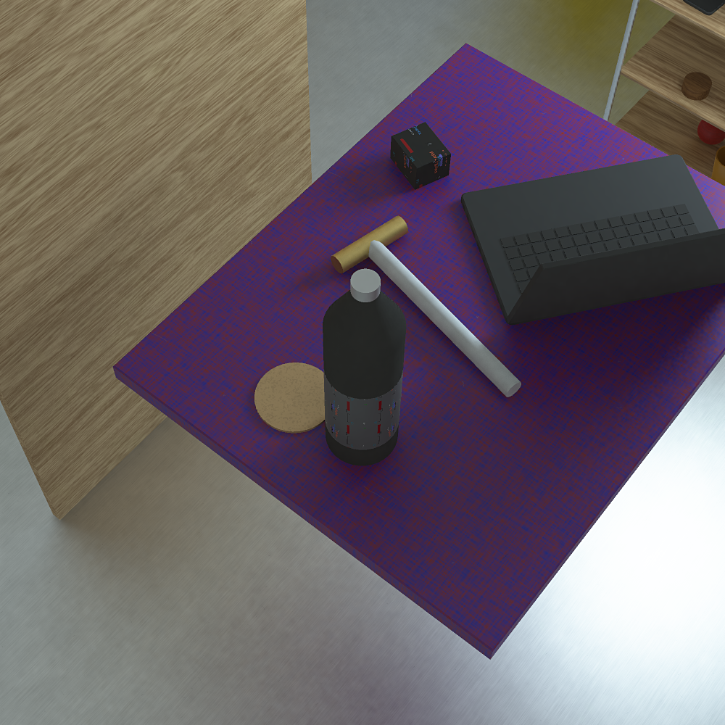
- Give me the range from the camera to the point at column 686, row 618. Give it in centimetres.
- 227 centimetres
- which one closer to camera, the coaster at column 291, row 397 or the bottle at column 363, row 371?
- The bottle
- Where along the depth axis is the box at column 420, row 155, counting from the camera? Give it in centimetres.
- 166 centimetres
